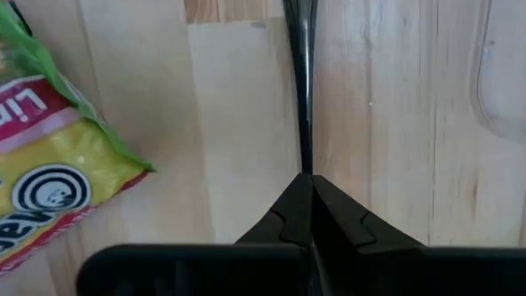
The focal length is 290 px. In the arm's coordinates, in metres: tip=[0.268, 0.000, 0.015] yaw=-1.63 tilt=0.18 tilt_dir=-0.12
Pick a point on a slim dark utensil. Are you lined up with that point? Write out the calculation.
Slim dark utensil: at (305, 157)
Going straight down, the gripper lands at: (306, 165)
Error right in the image: about 0.000 m
Error up in the image: about 0.004 m
Image right, in the arm's axes = (cos(yaw), sin(yaw)) = (cos(-1.63), sin(-1.63)) = (-0.059, -0.998)
Image up, in the arm's axes = (-sin(yaw), cos(yaw)) = (0.998, -0.059)
Move = error right * image right + error up * image up = 0.000 * (-0.059, -0.998) + 0.004 * (0.998, -0.059) = (0.004, 0.000) m
Target = tip + move = (0.268, 0.000) + (0.004, 0.000) = (0.272, 0.000) m
Length of the move = sqrt(0.004^2 + 0.000^2) = 0.004 m
Lined up (within 0.02 m)? 0.004 < 0.02, so yes
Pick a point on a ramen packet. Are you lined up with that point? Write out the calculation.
Ramen packet: at (53, 180)
Going straight down, the gripper lands at: (306, 165)
Error right in the image: about -0.098 m
Error up in the image: about 0.002 m
Image right, in the arm's axes = (cos(yaw), sin(yaw)) = (cos(-1.63), sin(-1.63)) = (-0.059, -0.998)
Image up, in the arm's axes = (-sin(yaw), cos(yaw)) = (0.998, -0.059)
Move = error right * image right + error up * image up = -0.098 * (-0.059, -0.998) + 0.002 * (0.998, -0.059) = (0.008, 0.098) m
Target = tip + move = (0.268, 0.000) + (0.008, 0.098) = (0.276, 0.098) m
Length of the move = sqrt(0.008^2 + 0.098^2) = 0.098 m
Lined up (within 0.02 m)? 0.098 >= 0.02, so no
